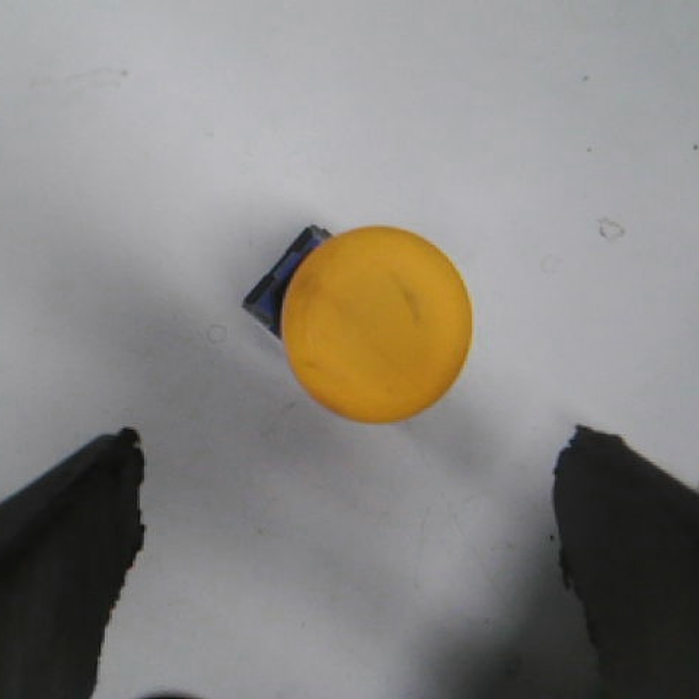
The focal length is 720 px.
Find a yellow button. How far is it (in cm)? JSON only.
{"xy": [377, 321], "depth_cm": 13.9}
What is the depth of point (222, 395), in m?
0.205
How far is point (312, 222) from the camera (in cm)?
20.9
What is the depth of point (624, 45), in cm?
23.1
